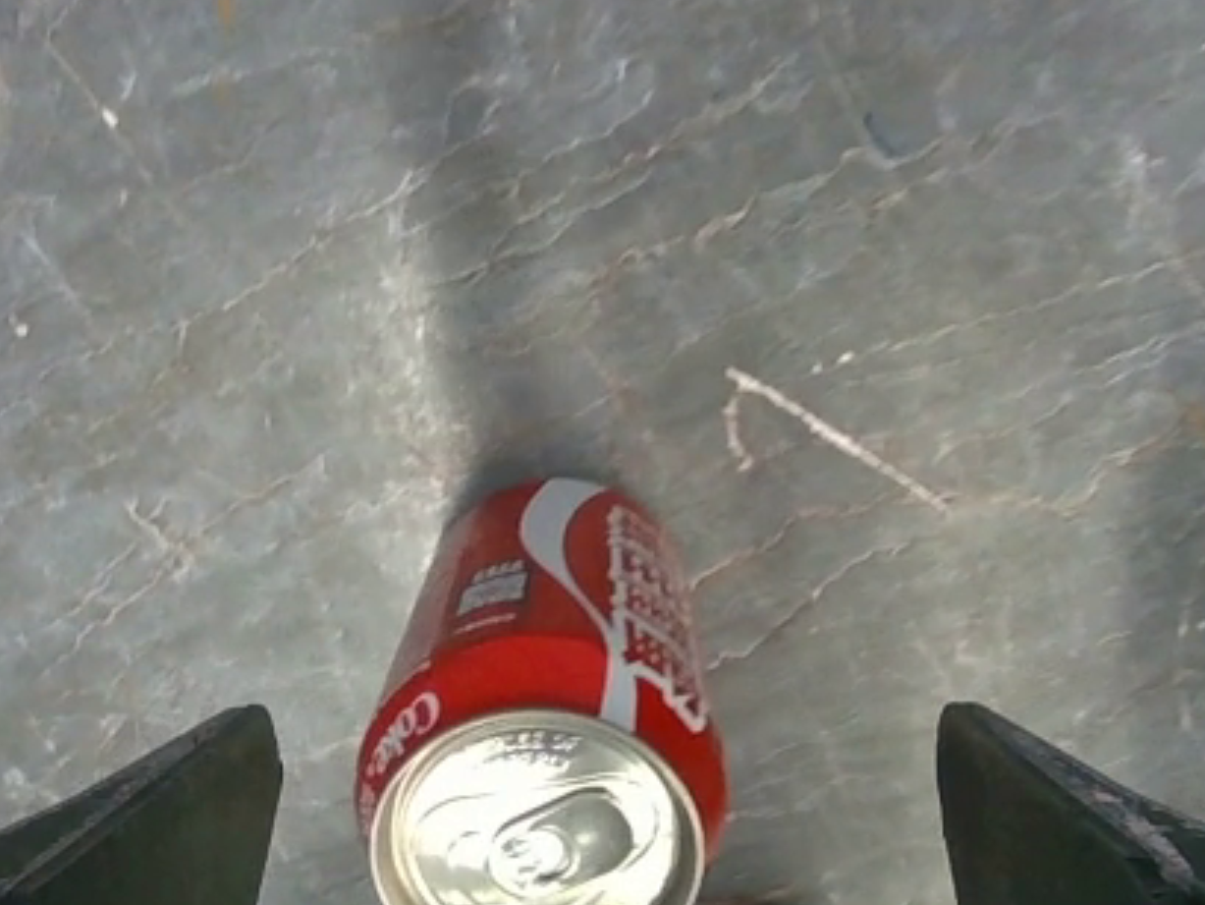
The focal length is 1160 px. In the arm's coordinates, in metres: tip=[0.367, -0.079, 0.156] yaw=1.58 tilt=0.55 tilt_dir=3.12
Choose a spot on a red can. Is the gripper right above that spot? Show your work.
Red can: at (546, 753)
Spot straight below the gripper: (598, 498)
Offset right in the picture ≈ -0.009 m
Offset up in the picture ≈ -0.019 m
Picture right, in the arm's axes = (cos(yaw), sin(yaw)) = (cos(1.58), sin(1.58)) = (-0.009, 1.000)
Picture up, in the arm's axes = (-sin(yaw), cos(yaw)) = (-1.000, -0.009)
Move = offset right × picture right + offset up × picture up = -0.009 × (-0.009, 1.000) + (-0.019) × (-1.000, -0.009) = (0.019, -0.009) m
Target = tip + move = (0.367, -0.079) + (0.019, -0.009) = (0.386, -0.088) m
Distance to move = √(0.019² + (-0.009)²) = 0.021 m
Lined up (within 0.02 m)? 0.021 ≥ 0.02, so no
